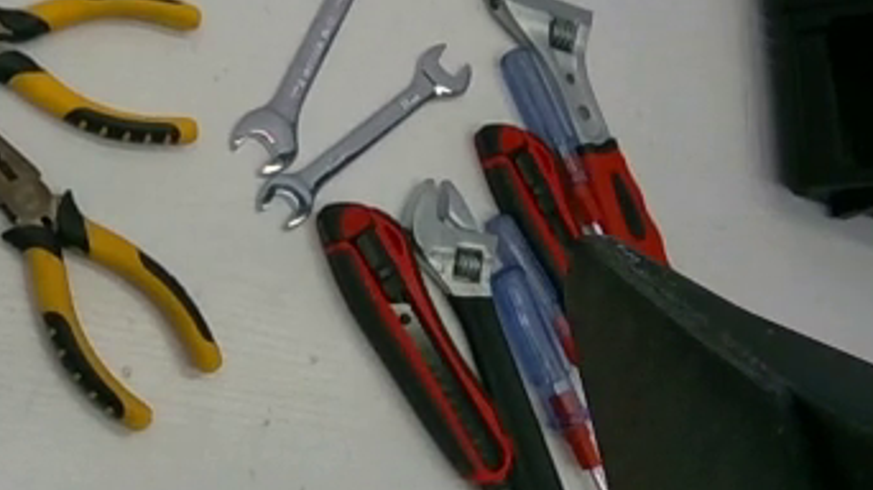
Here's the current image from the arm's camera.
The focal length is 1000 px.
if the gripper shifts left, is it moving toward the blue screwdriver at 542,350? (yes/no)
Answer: No
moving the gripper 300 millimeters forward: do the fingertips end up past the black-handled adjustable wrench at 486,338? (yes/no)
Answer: Yes
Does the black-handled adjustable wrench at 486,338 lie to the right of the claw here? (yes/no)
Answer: Yes
